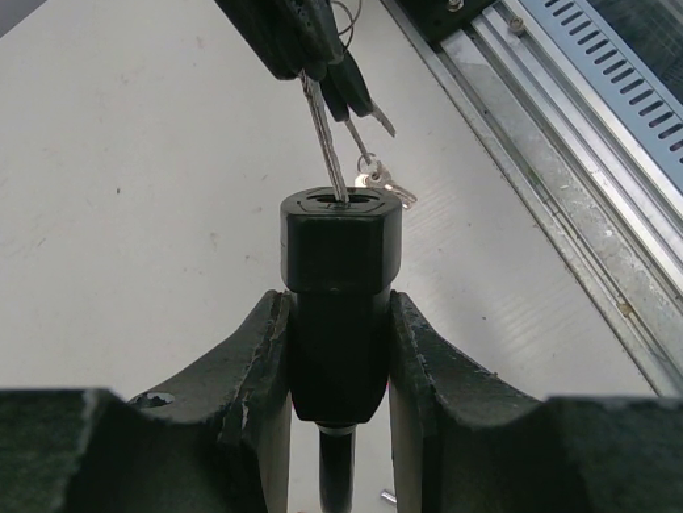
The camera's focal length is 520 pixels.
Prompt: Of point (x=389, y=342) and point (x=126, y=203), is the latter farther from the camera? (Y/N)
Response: Y.

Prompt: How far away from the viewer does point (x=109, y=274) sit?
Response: ~49.3 centimeters.

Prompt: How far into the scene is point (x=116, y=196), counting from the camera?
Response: ~51.0 centimeters.

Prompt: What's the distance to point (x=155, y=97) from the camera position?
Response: ~52.0 centimeters.

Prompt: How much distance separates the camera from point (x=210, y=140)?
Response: ~48.6 centimeters.

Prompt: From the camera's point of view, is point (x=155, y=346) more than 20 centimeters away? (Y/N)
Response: Y.

